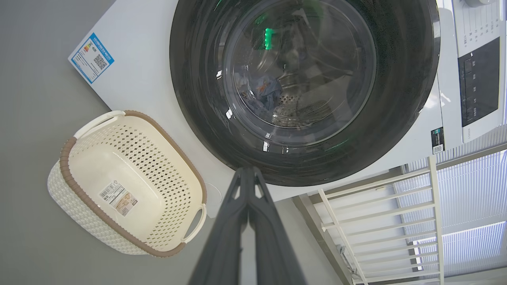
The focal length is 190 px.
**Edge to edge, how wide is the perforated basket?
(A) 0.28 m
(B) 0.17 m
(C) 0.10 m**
(A)

